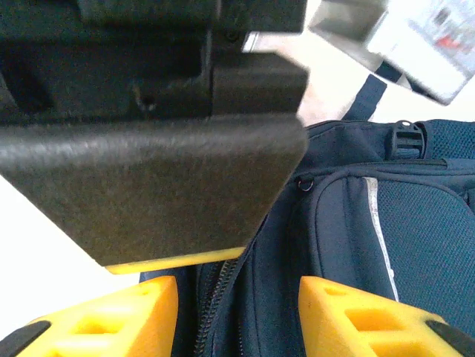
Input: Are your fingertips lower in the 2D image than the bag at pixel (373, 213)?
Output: yes
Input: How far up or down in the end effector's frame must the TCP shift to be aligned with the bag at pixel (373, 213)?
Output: down by 0.022m
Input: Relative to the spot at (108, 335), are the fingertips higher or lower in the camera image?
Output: higher
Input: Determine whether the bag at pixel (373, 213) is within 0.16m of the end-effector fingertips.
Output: yes
